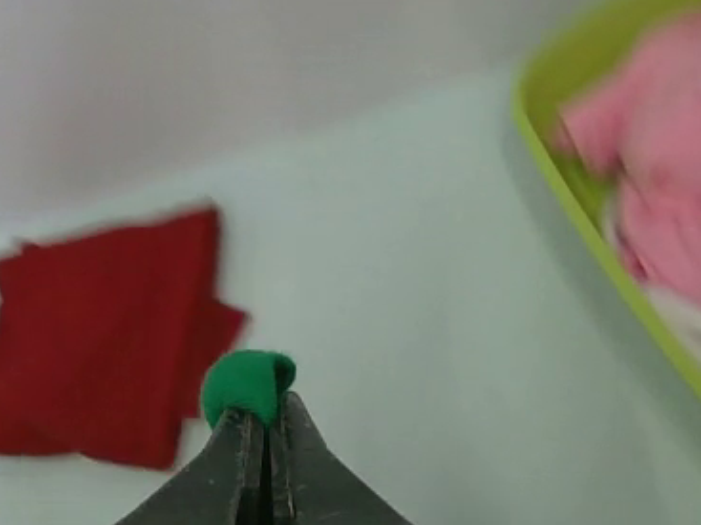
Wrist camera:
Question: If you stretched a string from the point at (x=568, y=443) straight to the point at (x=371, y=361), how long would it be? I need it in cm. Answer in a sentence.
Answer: As the crow flies, the point at (x=568, y=443) to the point at (x=371, y=361) is 13.9 centimeters.

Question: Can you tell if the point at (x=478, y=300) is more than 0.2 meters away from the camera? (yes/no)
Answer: yes

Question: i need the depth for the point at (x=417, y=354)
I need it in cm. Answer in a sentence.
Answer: The depth of the point at (x=417, y=354) is 50.6 centimeters.

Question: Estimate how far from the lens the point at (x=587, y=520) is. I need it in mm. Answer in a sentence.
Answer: The z-distance from the camera to the point at (x=587, y=520) is 417 millimeters.

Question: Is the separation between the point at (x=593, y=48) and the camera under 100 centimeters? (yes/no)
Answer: yes

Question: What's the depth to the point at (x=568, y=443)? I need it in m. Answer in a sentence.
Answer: The camera sees the point at (x=568, y=443) at a depth of 0.442 meters.

